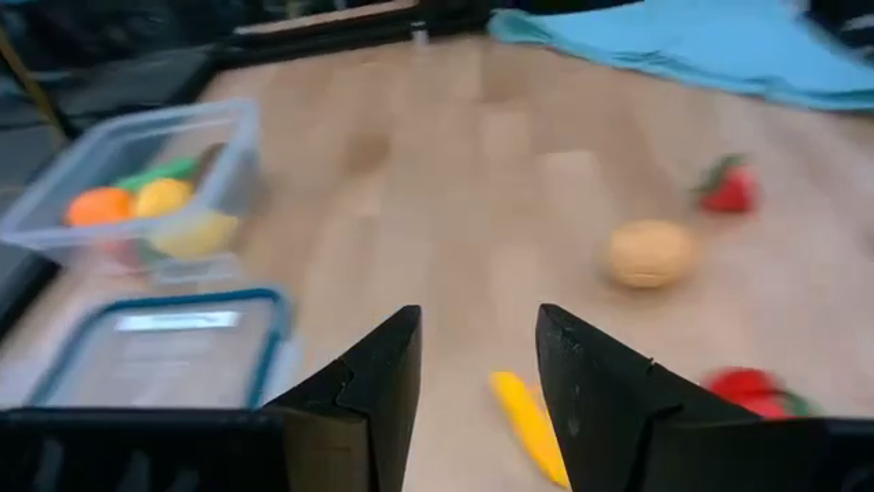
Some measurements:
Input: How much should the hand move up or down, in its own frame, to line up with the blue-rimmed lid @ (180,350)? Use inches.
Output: Go 4.3in down.
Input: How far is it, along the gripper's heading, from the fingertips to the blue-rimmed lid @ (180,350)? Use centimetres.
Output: About 15.7cm.
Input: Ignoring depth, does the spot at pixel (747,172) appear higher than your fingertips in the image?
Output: Yes.
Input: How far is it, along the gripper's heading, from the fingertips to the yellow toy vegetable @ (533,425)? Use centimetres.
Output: About 8.5cm.
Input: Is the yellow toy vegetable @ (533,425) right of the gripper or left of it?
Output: My answer: right.
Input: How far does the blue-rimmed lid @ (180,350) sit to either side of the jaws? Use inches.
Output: For the blue-rimmed lid @ (180,350): 7.3in left.
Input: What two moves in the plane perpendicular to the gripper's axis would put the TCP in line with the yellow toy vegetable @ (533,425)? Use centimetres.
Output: It's 3.7cm right and 10.6cm down.
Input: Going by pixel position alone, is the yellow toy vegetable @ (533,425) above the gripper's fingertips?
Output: No.
